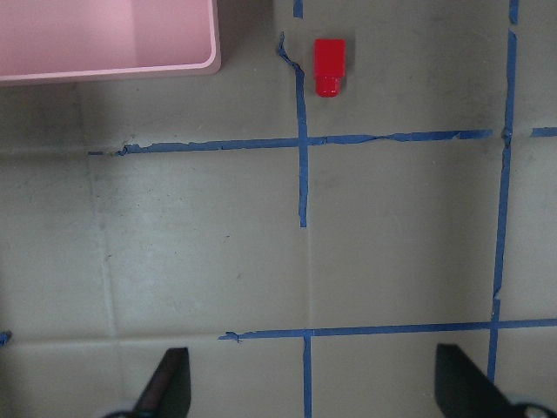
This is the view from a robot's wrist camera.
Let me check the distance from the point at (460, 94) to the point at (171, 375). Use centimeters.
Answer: 45.1 centimeters.
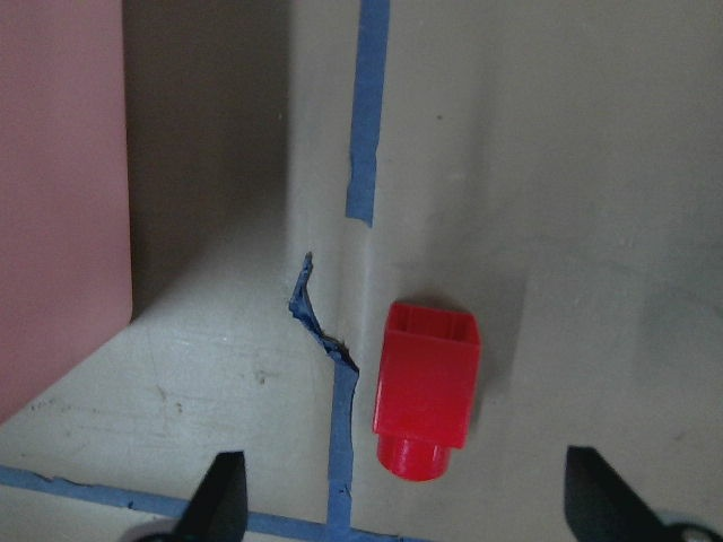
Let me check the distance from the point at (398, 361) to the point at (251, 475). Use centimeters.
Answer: 9.9 centimeters.
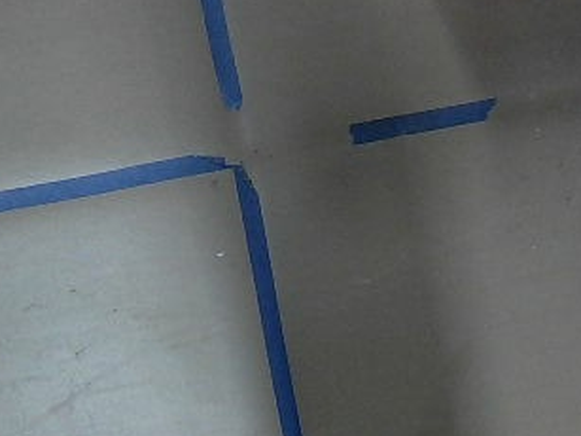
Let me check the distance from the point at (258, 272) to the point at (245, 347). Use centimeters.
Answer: 4.1 centimeters.
